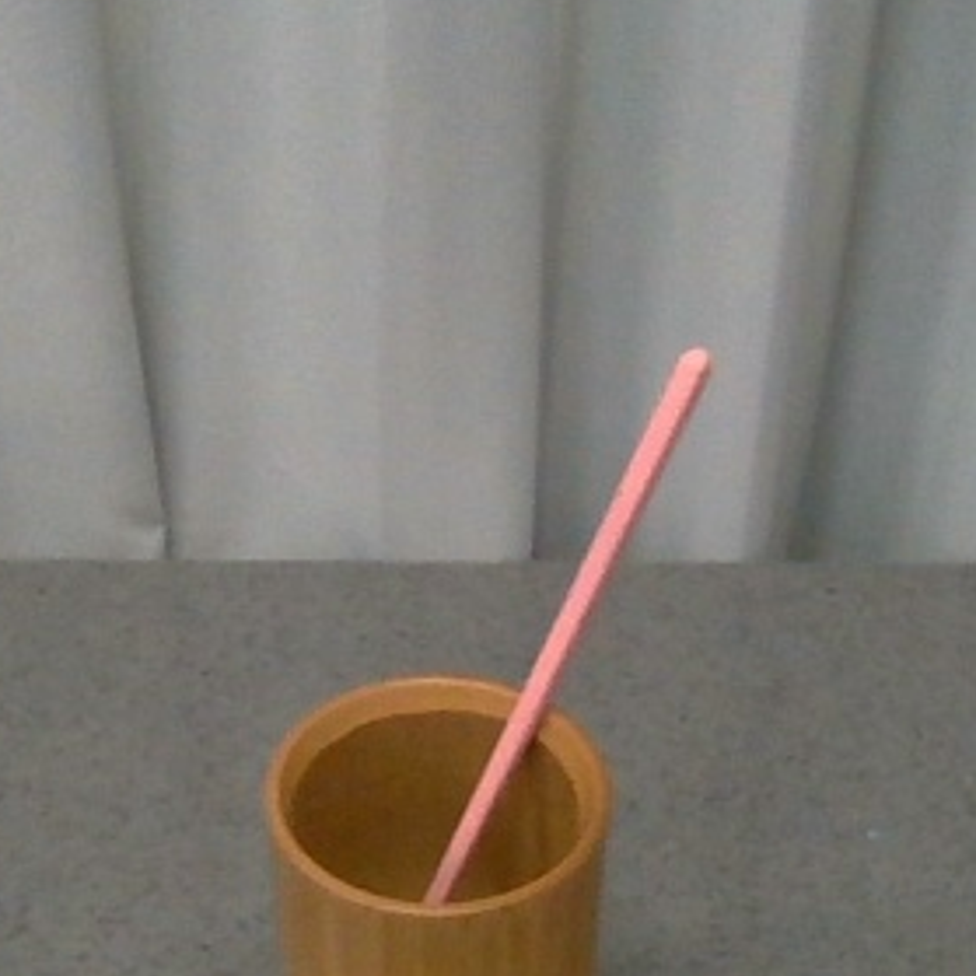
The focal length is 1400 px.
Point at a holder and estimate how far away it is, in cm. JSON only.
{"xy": [439, 967], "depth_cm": 30.0}
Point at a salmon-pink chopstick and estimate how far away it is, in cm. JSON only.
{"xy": [571, 627], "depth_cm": 33.6}
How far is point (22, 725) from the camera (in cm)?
54.3
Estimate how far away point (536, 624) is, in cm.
59.6
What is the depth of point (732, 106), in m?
0.544
